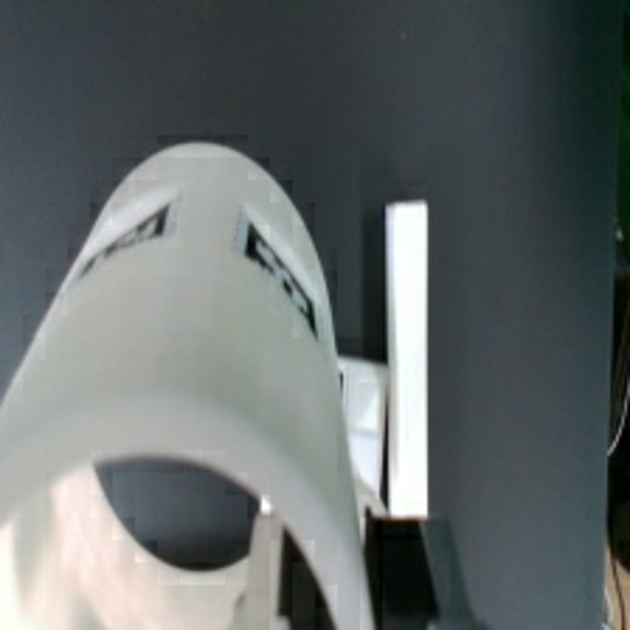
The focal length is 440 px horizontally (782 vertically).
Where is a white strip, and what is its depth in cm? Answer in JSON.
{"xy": [409, 223], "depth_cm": 28.8}
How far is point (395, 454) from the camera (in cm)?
30.5
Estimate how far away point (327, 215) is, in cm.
31.7
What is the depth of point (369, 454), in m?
0.281
